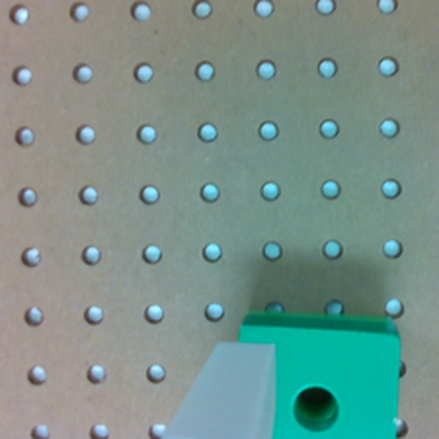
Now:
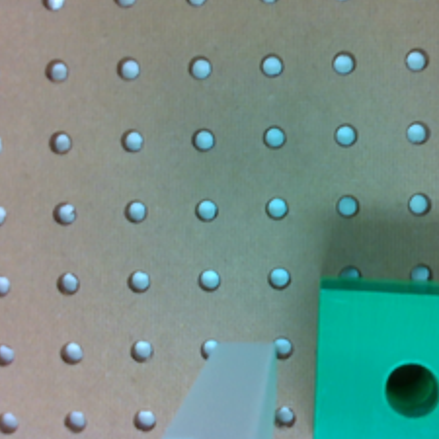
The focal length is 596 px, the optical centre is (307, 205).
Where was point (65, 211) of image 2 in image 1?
[31, 255]
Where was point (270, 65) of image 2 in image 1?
[206, 130]
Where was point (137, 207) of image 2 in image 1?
[92, 251]
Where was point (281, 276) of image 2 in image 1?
[216, 309]
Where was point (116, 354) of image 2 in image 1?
[74, 376]
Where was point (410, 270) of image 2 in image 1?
[325, 305]
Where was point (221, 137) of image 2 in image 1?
[165, 192]
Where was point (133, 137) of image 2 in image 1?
[89, 192]
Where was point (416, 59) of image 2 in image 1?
[329, 129]
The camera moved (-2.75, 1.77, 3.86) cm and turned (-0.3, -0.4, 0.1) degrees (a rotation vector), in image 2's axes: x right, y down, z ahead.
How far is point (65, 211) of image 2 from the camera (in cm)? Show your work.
Same point in image 1: (31, 255)
Lens distortion: small
Corrected for the turn = (31, 255) rotated by (0.3, 0.4, -0.1) degrees = (36, 252)
Disparity in y = 252 - 211 = 41 px
Pixels from centre = 252 - 205 = 47 px
Depth = (focal length × move down - pixels from centre × move ahead) / disparity = (596 × 1.77 - 47 × 3.86) / 41 = (1054.92 - 181.42) / 41 = 873.5 / 41 = 21.3 cm
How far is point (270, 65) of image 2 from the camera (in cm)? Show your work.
Same point in image 1: (206, 130)
Lens distortion: small
Corrected for the turn = (206, 130) rotated by (0.3, 0.4, -0.1) degrees = (210, 127)
Disparity in y = 127 - 65 = 62 px
Pixels from centre = 127 - 205 = -78 px
Depth = (focal length × move down - pixels from centre × move ahead) / disparity = (596 × 1.77 - (-78) × 3.86) / 62 = (1054.92 - (-301.08)) / 62 = 1356 / 62 = 21.9 cm
